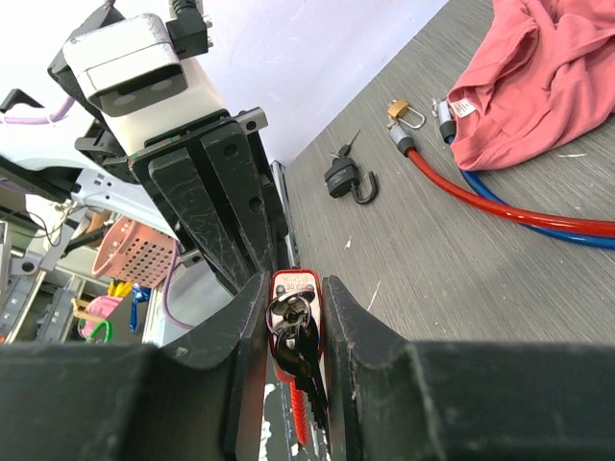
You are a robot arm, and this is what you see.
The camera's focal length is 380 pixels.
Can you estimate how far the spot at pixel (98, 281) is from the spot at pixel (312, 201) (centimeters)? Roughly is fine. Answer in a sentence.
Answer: The actual distance between the spot at pixel (312, 201) and the spot at pixel (98, 281) is close to 414 cm.
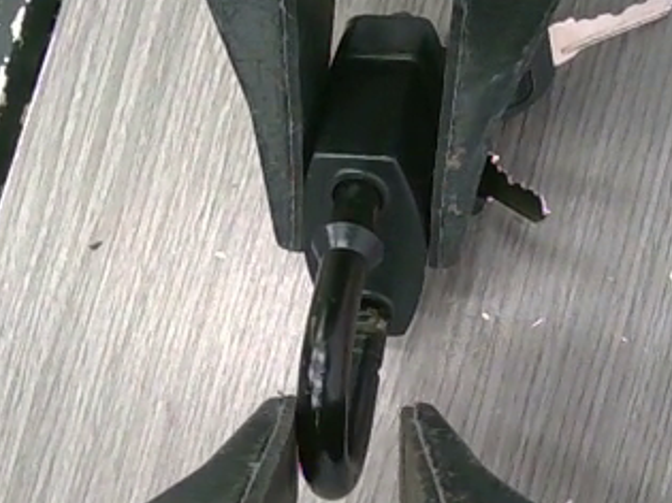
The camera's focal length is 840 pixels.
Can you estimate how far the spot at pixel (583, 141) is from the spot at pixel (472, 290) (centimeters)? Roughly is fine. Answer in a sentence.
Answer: The actual distance between the spot at pixel (472, 290) and the spot at pixel (583, 141) is close to 5 cm.
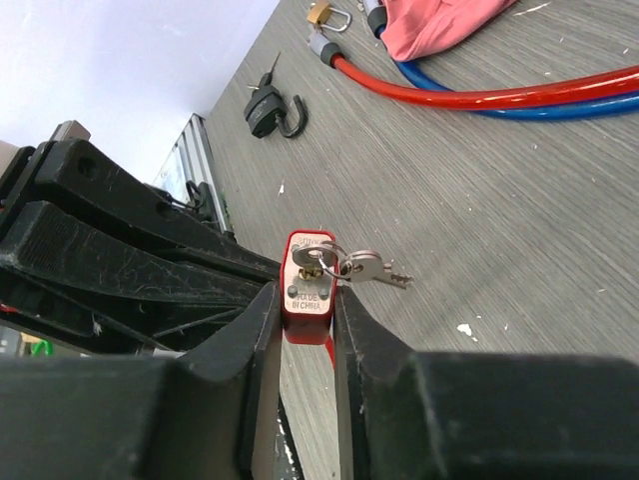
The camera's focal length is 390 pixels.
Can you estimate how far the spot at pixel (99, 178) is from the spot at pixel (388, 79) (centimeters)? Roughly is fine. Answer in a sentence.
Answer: The actual distance between the spot at pixel (388, 79) and the spot at pixel (99, 178) is close to 32 cm.
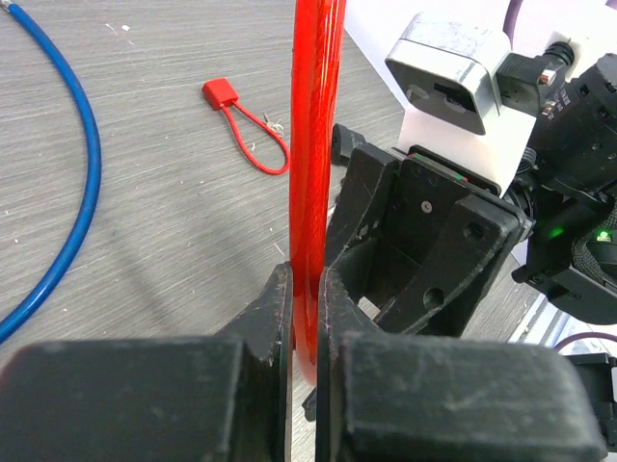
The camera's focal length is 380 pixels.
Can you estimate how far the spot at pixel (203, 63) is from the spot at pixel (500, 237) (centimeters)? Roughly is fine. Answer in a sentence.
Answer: The actual distance between the spot at pixel (500, 237) and the spot at pixel (203, 63) is close to 46 cm.
